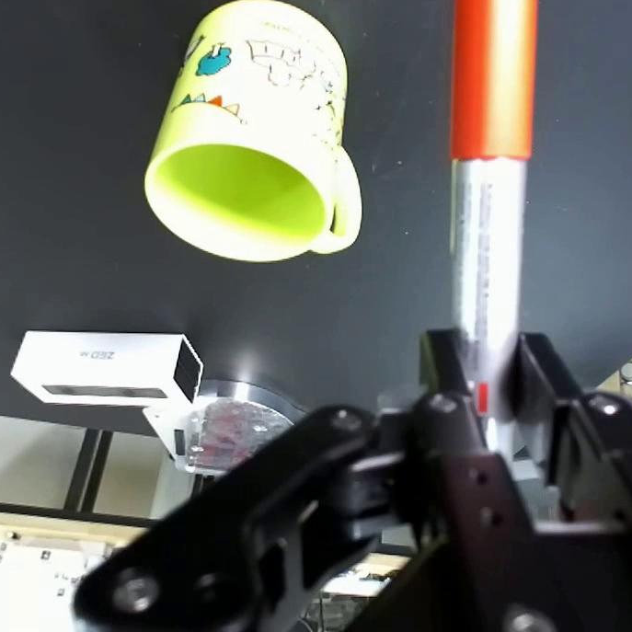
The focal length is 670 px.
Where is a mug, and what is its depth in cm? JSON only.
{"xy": [249, 173], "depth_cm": 36.0}
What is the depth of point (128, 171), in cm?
43.8
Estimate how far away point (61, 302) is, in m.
0.585
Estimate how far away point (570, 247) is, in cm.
47.1
